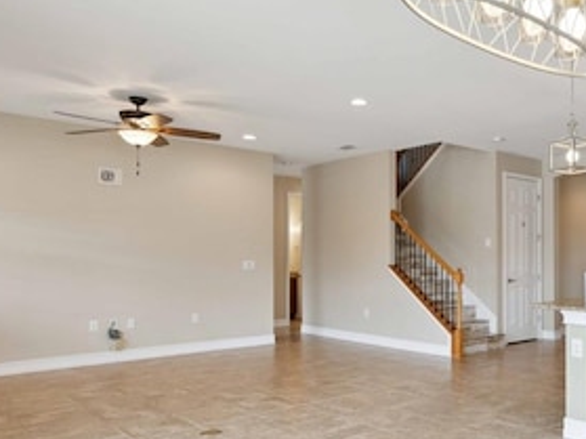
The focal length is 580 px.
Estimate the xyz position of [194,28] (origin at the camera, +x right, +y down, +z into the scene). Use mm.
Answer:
(-614, -1279, 4242)

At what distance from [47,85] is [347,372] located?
405cm

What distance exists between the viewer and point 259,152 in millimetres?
8817

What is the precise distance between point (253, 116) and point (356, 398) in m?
3.28

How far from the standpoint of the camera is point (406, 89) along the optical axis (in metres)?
5.33

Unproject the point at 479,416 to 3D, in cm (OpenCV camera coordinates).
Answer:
(152, 160, 442)

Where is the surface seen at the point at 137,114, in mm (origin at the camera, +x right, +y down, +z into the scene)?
(-1414, -987, 6090)

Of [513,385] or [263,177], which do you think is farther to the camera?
[263,177]

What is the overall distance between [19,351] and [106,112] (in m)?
2.82

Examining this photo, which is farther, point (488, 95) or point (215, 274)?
point (215, 274)

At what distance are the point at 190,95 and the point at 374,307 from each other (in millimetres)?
4243

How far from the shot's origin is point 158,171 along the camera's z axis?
807 cm

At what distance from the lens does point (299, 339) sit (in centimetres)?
926

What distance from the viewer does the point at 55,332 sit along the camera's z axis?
287 inches

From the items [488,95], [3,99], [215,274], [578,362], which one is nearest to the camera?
[578,362]

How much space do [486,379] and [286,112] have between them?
140 inches

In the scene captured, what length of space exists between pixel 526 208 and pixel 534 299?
4.73 feet

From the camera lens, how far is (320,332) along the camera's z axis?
9625 mm

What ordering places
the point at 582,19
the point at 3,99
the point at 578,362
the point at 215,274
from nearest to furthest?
the point at 582,19 < the point at 578,362 < the point at 3,99 < the point at 215,274

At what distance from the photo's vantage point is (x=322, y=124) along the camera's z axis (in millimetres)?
6954

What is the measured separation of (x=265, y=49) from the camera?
4.54 meters

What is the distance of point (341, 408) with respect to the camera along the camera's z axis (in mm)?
4902
